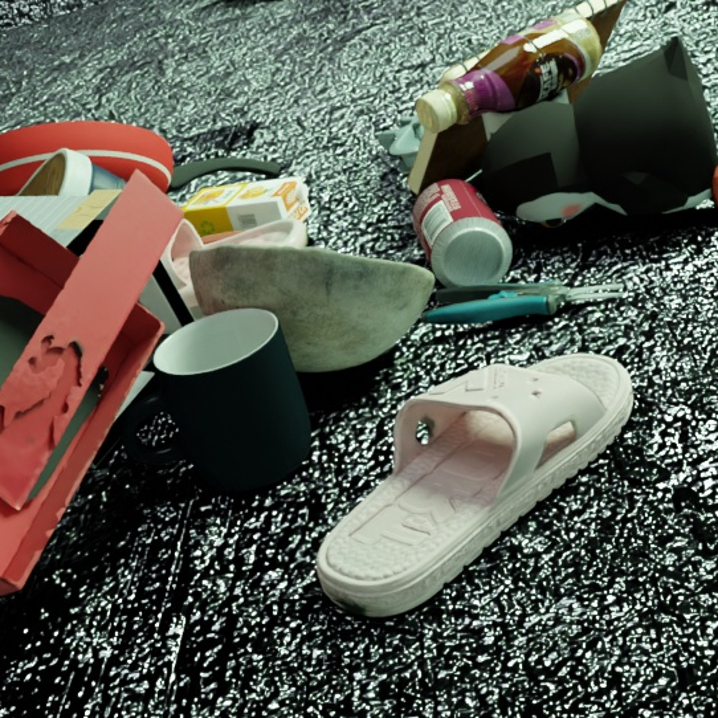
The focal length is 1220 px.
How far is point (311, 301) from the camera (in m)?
0.832
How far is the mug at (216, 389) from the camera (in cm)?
79.4
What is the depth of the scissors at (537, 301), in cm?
89.8
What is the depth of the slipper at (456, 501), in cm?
70.1
